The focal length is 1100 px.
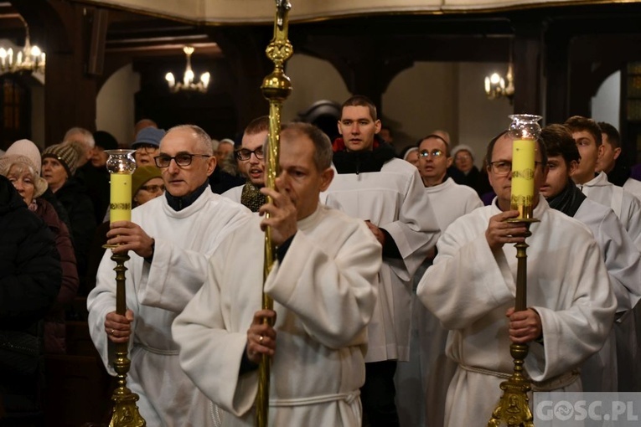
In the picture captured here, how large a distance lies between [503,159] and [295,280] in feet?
4.76

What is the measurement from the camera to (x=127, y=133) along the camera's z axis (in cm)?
2238

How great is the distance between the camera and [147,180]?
7367mm

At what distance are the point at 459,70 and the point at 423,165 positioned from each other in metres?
14.1

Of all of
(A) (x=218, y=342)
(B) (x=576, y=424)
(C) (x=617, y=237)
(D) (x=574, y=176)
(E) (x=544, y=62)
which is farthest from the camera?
(E) (x=544, y=62)

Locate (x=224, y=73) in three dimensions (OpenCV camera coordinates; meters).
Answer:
(-1.87, -2.72, 21.30)

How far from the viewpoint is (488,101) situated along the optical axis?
73.5 feet

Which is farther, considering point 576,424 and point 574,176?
point 574,176

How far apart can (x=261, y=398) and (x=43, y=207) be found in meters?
3.43

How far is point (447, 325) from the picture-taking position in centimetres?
471

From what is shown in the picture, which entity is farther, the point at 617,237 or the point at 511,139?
the point at 617,237

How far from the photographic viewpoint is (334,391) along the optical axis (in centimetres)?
404

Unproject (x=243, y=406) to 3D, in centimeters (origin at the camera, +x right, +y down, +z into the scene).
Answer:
(-28, 70, 401)

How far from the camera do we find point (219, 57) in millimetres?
20109

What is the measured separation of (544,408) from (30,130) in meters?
17.9

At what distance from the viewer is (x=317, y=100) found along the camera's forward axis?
21734 mm

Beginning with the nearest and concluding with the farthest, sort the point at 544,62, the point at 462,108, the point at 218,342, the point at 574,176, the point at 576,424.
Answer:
the point at 218,342, the point at 576,424, the point at 574,176, the point at 544,62, the point at 462,108

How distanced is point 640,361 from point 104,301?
3.66 metres

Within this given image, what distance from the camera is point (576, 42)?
18797 millimetres

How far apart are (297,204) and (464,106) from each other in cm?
1895

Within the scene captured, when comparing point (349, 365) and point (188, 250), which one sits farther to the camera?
point (188, 250)

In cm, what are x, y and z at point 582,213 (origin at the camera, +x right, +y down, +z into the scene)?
(140, 0, 587)

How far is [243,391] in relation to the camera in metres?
4.04
